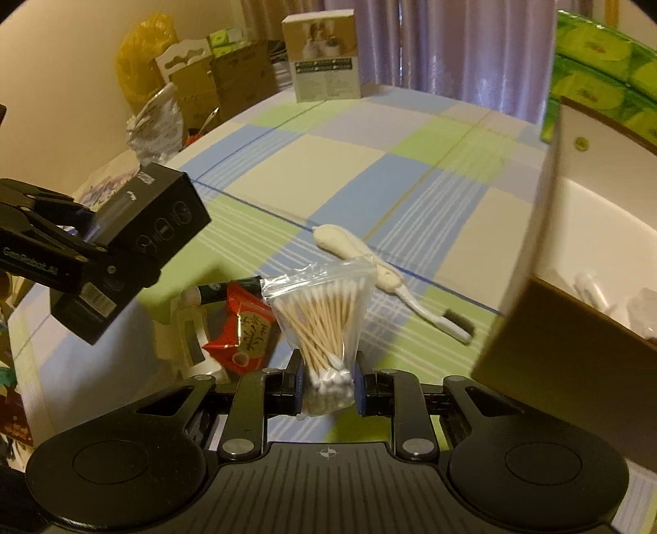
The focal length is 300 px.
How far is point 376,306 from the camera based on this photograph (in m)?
0.250

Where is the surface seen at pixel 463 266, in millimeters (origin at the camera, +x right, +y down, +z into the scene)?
(124, -16, 260)

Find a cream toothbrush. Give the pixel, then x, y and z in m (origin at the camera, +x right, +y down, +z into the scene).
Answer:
(389, 277), at (0.051, -0.006, 0.252)

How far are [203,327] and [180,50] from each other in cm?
154.3

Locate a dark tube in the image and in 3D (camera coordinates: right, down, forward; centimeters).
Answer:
(221, 287), at (-8.5, 0.3, 23.8)

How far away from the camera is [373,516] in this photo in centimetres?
3.9

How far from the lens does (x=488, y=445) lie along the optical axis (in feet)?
0.175

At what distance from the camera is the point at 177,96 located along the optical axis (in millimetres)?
996

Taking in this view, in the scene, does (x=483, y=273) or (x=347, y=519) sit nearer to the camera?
(x=347, y=519)

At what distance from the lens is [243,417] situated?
6.8 centimetres

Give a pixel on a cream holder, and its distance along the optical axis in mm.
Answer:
(184, 332), 221 mm

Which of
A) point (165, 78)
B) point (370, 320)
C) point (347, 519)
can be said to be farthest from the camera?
point (165, 78)

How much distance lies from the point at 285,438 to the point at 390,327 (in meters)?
0.115

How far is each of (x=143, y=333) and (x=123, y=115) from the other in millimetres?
1628

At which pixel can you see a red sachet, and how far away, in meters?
[242, 328], 0.214 meters

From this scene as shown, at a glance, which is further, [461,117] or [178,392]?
[461,117]

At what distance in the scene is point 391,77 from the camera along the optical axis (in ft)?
3.975

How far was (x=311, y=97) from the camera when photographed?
0.536 meters

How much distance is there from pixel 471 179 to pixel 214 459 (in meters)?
0.386

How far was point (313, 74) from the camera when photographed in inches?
19.39

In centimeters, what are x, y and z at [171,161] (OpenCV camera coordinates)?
(-28.5, -22.4, 47.9)
